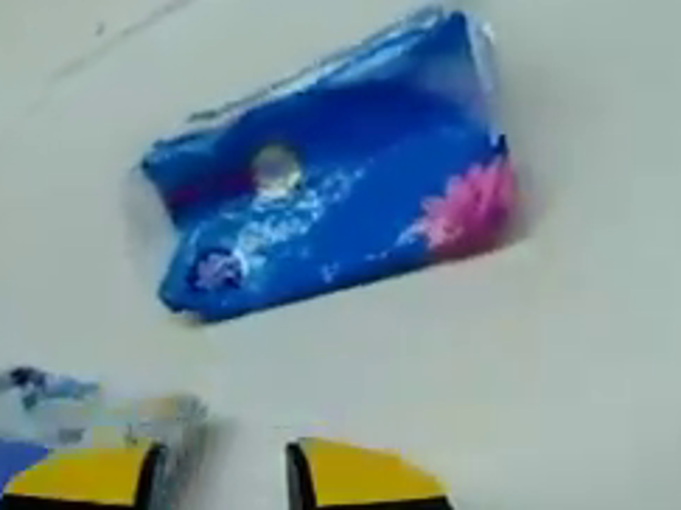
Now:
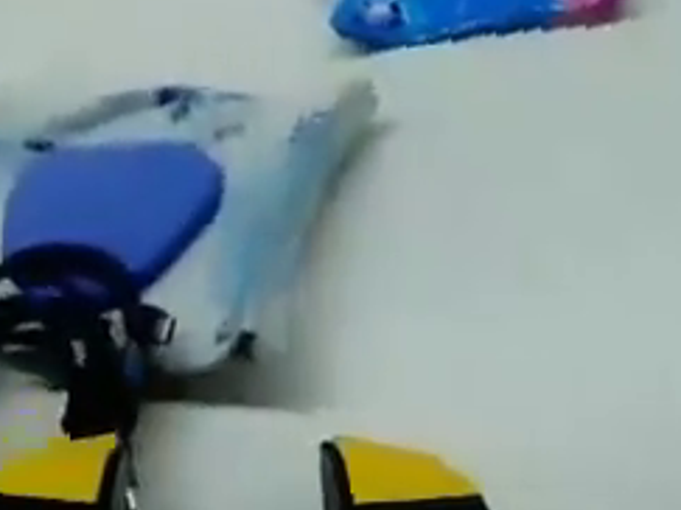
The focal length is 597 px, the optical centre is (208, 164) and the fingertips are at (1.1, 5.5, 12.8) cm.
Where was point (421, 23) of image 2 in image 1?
[264, 282]
